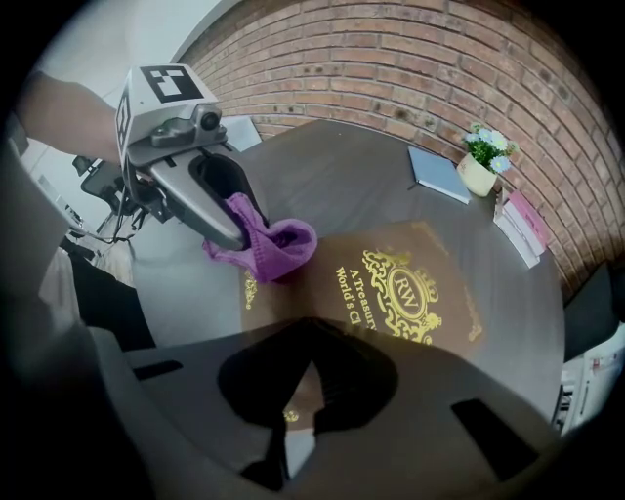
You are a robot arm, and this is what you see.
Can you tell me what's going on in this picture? A gripper holds a purple cloth over a large brown item with gold lettering on a dark table, with books and a flower pot near a brick wall.
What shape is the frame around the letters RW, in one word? Oval
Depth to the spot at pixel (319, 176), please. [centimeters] 28.0 cm
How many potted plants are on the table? There is one potted plant on the table.
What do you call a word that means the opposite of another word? An antonym
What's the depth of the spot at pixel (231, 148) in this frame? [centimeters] 13.5 cm
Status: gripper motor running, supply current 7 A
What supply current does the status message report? The reported supply current is 7 A.
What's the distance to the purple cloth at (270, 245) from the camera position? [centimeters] 9.6 cm
